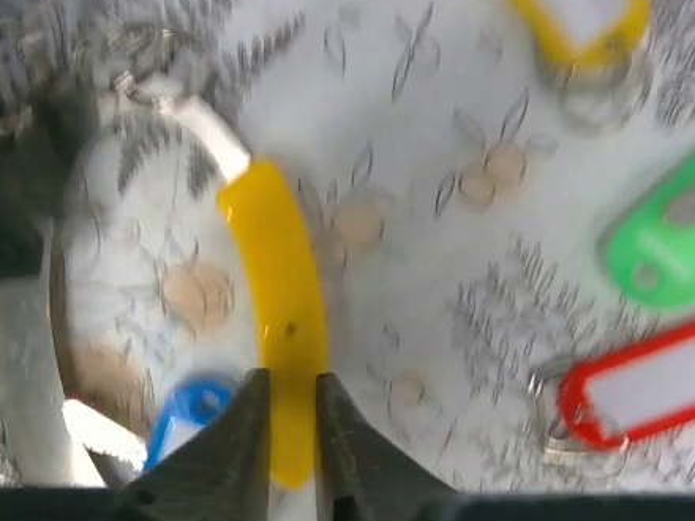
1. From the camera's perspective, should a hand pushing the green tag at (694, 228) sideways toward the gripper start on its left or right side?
Right
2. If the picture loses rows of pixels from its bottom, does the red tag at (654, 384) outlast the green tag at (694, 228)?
No
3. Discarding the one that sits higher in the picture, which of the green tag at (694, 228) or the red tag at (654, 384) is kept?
The red tag
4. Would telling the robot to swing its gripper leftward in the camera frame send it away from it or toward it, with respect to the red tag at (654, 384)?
Away from it
